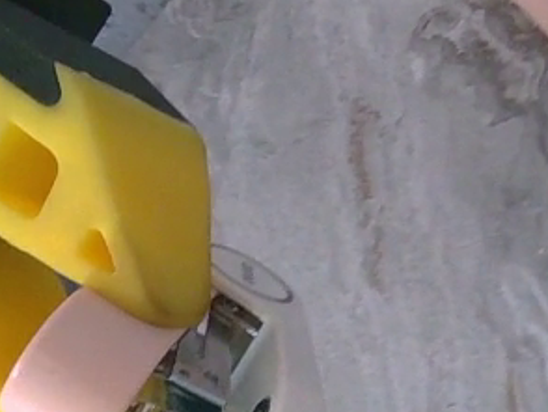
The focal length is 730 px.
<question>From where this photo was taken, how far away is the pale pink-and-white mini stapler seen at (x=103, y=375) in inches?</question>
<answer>roughly 3.7 in</answer>
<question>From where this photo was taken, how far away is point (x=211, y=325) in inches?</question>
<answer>roughly 5.2 in</answer>
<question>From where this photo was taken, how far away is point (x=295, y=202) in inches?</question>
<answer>roughly 15.4 in</answer>
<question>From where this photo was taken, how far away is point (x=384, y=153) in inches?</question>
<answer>roughly 14.3 in</answer>
